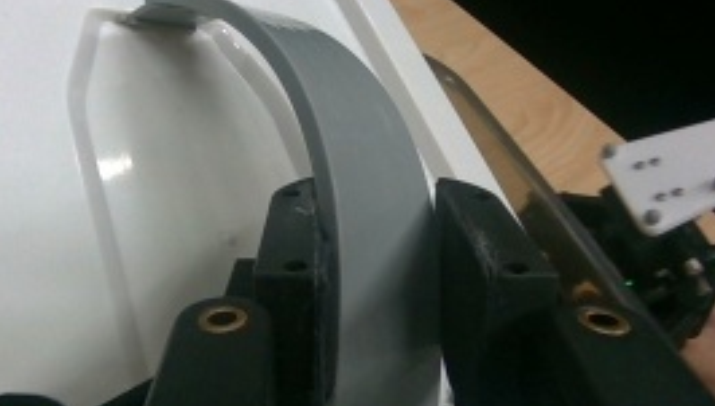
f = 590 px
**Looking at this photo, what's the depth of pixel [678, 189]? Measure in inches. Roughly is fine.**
11 inches from the camera.

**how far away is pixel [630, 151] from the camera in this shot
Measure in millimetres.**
It's roughly 285 millimetres from the lens.

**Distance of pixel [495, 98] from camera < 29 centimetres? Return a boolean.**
false

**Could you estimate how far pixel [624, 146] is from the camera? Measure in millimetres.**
The depth is 287 millimetres.

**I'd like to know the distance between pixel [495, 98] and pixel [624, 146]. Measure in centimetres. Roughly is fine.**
The distance is about 28 centimetres.

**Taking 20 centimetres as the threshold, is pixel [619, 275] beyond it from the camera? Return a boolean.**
true

